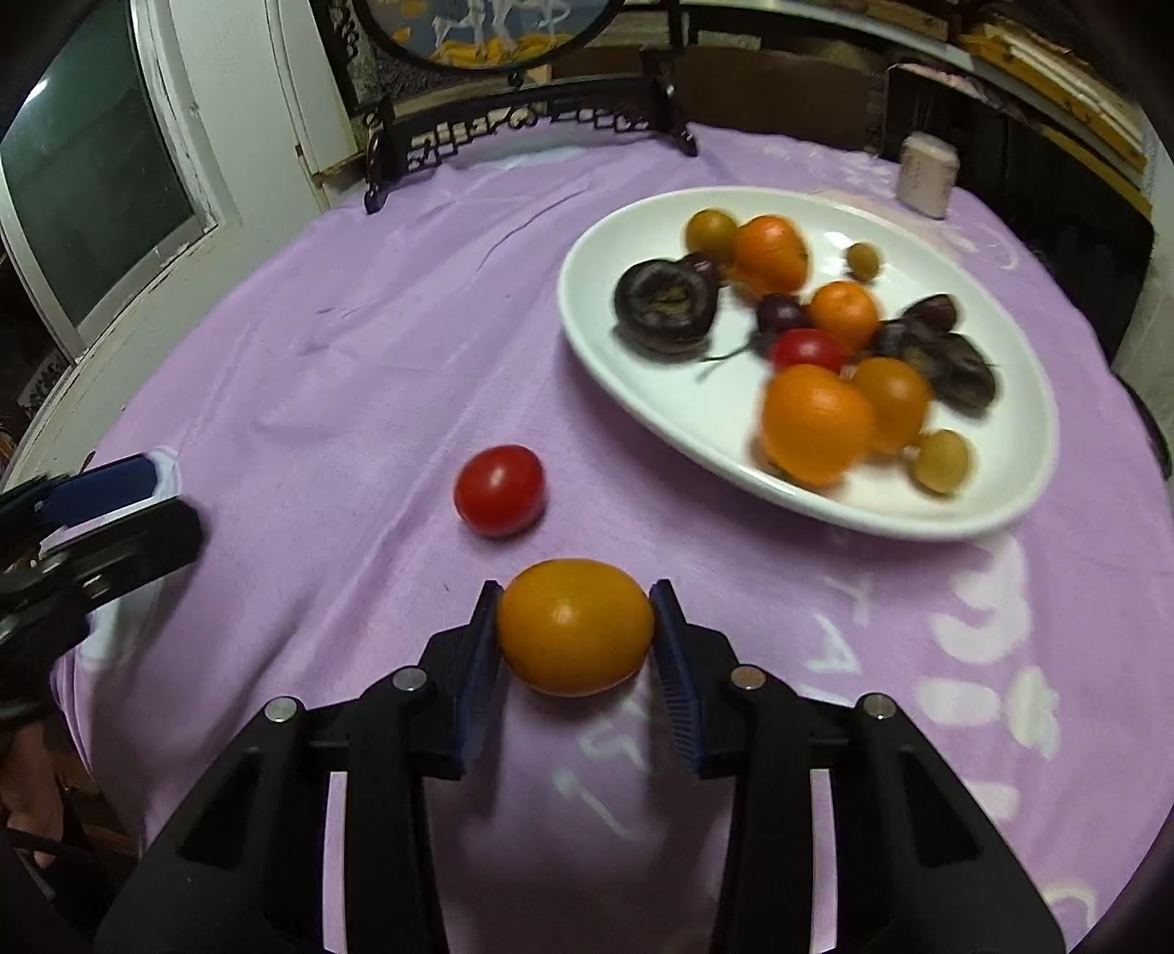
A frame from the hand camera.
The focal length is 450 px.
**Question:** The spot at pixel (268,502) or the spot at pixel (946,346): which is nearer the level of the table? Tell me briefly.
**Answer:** It's the spot at pixel (268,502).

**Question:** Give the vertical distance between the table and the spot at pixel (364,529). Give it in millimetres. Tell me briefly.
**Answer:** It's 0 millimetres up.

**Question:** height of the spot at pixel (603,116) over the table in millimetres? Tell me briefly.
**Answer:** Its height is 36 millimetres.

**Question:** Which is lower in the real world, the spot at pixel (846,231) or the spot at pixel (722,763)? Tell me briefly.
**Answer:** It's the spot at pixel (846,231).

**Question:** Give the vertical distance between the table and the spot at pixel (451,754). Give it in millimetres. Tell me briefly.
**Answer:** It's 59 millimetres up.

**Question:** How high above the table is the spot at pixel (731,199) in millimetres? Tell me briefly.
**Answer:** It's 30 millimetres up.

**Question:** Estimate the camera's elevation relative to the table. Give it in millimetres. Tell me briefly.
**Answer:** The camera is at 136 millimetres.

